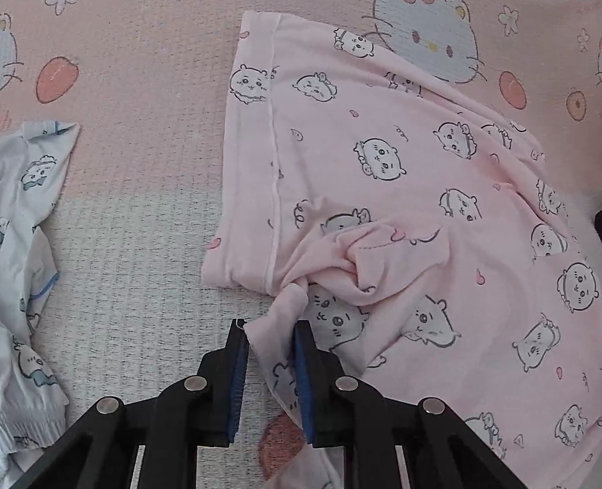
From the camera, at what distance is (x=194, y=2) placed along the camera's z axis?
0.630 ft

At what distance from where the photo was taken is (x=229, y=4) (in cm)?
19.9

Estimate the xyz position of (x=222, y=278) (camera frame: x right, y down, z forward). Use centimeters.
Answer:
(-3.6, 1.6, 13.0)

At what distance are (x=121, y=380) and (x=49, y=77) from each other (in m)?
0.33

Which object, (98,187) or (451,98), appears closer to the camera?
(98,187)

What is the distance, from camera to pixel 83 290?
0.396ft

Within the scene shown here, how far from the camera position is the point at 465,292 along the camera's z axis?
0.13 meters

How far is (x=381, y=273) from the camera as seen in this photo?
0.12 metres

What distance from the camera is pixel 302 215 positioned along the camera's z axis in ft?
0.47

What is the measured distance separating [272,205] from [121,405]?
0.12 metres

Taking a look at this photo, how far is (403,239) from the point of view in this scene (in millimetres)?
130

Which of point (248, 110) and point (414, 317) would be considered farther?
point (248, 110)

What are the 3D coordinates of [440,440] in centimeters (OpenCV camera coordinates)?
(3.7, 5.0, 5.6)

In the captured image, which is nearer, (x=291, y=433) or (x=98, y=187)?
(x=291, y=433)

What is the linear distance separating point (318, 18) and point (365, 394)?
0.29 m

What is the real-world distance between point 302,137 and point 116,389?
183 millimetres

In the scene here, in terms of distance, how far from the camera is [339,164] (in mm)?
177

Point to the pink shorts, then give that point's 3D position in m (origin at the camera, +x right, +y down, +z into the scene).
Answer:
(413, 221), at (0.058, -0.012, 0.141)
